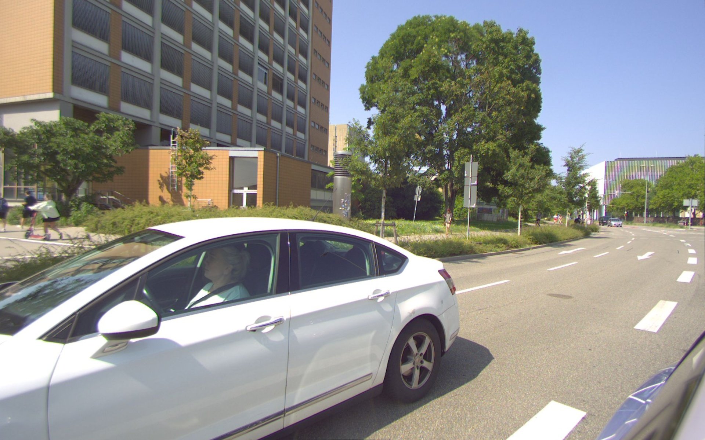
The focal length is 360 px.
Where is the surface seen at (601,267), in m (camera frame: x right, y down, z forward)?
(7.89, 1.54, 11.35)

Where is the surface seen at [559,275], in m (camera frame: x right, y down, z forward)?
(5.59, 1.51, 9.62)

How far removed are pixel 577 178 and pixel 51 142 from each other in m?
34.8

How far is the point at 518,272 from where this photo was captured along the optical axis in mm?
9814

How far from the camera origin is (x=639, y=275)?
969 centimetres

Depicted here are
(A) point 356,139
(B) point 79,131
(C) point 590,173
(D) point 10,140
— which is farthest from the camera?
(C) point 590,173

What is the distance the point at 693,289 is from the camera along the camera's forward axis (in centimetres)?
779

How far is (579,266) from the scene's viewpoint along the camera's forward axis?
37.9 ft

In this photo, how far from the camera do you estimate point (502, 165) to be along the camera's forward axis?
2826 centimetres

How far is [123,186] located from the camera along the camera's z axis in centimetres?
2599

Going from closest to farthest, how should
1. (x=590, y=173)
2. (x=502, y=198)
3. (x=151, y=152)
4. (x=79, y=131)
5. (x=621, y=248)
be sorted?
(x=621, y=248)
(x=79, y=131)
(x=151, y=152)
(x=590, y=173)
(x=502, y=198)

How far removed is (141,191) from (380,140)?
2113cm

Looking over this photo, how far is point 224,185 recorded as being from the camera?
2399 cm

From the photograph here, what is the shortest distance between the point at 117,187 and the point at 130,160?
217 centimetres

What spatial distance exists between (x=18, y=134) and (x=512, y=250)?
27.3 metres

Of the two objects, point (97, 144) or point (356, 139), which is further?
point (97, 144)

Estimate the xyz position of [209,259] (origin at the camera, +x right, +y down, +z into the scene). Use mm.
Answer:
(-1281, 392, 3364)

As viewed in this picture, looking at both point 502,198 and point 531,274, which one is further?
point 502,198

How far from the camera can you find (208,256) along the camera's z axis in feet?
10.8

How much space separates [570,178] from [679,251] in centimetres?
1186

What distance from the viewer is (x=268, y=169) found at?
78.4 feet

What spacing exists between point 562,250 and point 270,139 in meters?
43.9
